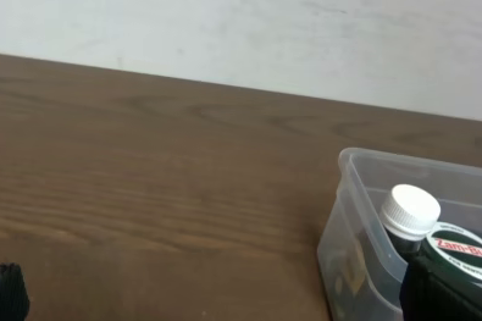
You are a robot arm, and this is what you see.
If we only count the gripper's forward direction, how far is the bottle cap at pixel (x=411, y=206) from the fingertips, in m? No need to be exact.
0.12 meters.

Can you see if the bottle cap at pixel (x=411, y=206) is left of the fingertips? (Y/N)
N.

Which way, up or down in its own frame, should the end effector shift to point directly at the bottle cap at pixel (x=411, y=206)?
Down.

